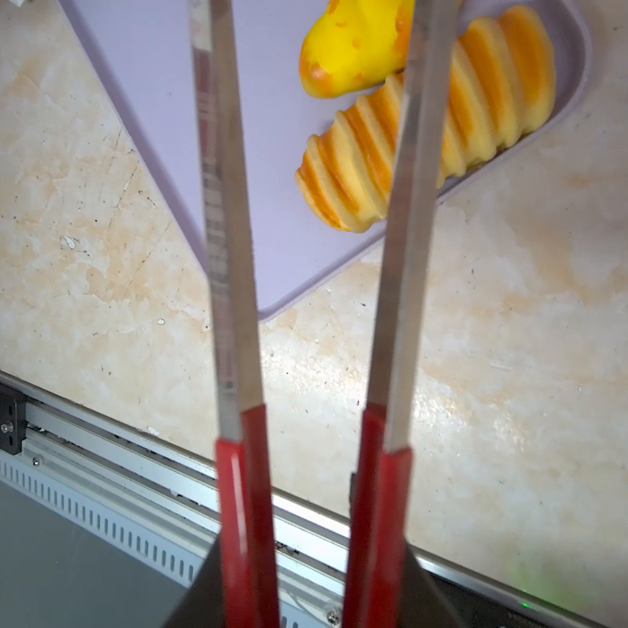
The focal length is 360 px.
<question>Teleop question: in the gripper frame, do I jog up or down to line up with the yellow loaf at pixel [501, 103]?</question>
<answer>up</answer>
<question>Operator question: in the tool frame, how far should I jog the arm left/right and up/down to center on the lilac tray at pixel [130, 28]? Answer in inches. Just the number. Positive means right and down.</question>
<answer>(-5.6, -5.7)</answer>
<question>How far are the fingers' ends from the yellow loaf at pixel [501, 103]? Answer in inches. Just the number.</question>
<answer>7.5</answer>
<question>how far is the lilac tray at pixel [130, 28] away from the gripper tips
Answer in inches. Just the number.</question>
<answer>13.9</answer>
